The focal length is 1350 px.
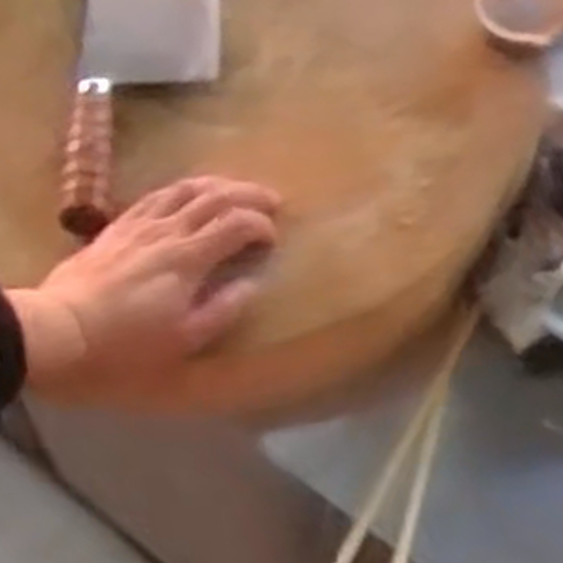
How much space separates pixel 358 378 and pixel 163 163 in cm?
18.4

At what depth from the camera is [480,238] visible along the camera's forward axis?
82.0 cm

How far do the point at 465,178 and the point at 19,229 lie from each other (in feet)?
0.88

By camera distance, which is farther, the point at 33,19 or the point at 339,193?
the point at 33,19

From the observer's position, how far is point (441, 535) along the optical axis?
792mm

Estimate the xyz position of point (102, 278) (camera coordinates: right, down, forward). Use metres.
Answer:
(-0.099, -0.002, 0.750)

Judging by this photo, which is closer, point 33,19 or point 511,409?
point 511,409

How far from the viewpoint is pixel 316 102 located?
849 mm

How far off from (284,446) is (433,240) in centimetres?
16.7

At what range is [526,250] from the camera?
82.7 centimetres

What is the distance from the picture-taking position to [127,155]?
851 mm

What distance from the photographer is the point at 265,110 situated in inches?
33.35

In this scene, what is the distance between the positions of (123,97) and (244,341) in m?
0.19

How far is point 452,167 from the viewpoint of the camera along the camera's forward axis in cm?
80.5

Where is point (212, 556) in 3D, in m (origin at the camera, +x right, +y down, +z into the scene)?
(-0.076, 0.304, 1.513)

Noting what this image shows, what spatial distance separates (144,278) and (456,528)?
23.5 centimetres

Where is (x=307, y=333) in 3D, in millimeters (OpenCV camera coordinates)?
(15, 30, 776)

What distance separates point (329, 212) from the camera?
2.632 ft

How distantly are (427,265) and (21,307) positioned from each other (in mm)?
234

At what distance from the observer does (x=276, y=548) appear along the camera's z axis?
1485 millimetres
